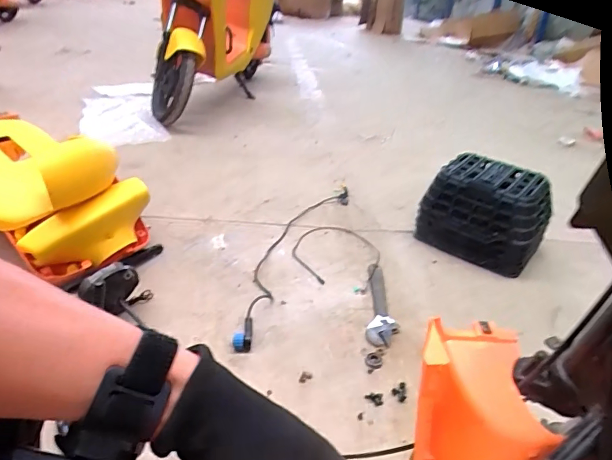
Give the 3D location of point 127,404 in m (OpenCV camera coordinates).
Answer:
(-0.091, 0.089, 0.230)

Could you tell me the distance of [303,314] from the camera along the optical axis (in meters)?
1.015

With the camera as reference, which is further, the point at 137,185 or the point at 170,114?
the point at 170,114

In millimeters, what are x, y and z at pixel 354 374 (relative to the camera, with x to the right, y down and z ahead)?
(95, 280, 876)

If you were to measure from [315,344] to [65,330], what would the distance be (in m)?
0.746

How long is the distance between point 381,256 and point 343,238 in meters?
0.138

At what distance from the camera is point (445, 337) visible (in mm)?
436

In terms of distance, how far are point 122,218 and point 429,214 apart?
0.822 m

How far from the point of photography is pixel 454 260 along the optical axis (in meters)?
1.232

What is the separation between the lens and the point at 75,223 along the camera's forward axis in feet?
3.391

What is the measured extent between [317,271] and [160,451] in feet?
2.955

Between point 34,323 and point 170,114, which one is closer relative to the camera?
point 34,323

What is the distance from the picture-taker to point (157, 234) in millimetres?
1329

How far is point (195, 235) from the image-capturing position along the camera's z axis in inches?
50.63

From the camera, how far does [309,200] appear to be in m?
1.487

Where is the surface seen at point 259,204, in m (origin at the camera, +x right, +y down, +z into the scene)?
(-0.151, -0.084, 1.469)

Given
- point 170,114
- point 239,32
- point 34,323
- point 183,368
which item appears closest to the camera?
point 34,323

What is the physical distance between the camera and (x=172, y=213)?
1.340m

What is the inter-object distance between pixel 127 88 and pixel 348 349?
208.8cm

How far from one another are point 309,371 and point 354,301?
9.30 inches

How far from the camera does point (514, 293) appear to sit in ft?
3.570

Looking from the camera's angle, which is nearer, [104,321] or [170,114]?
[104,321]

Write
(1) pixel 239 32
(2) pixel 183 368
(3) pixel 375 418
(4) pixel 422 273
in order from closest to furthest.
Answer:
(2) pixel 183 368 → (3) pixel 375 418 → (4) pixel 422 273 → (1) pixel 239 32
